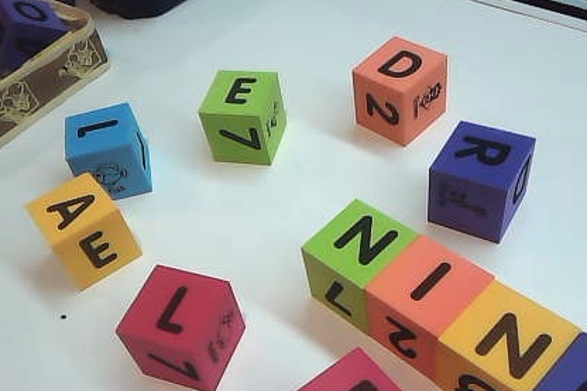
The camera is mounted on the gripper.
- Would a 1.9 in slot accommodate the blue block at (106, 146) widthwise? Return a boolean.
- False
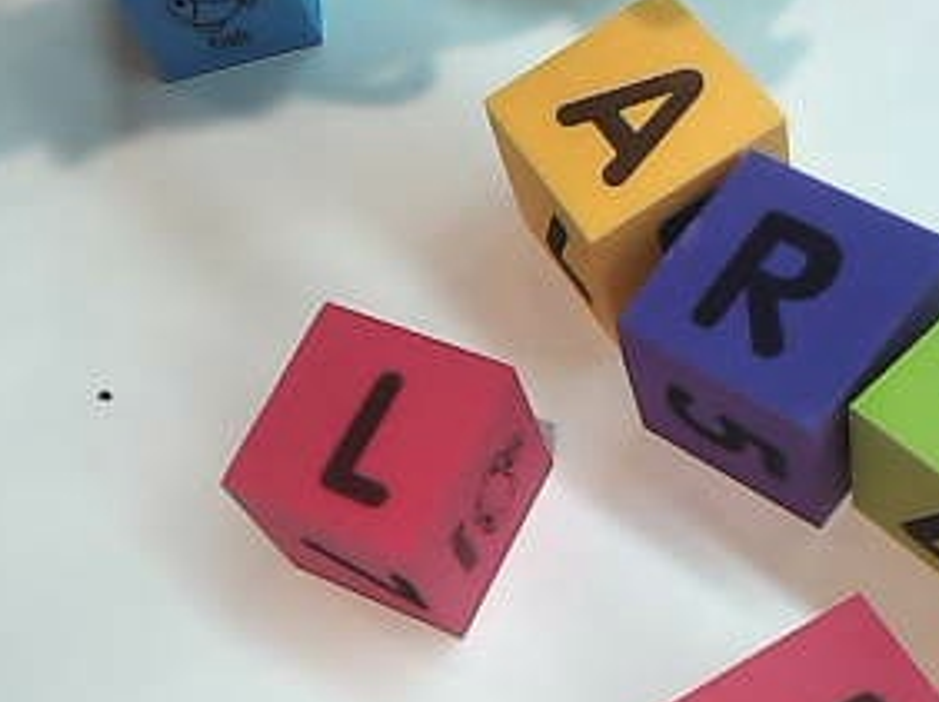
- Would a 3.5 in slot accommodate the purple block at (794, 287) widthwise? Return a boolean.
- True
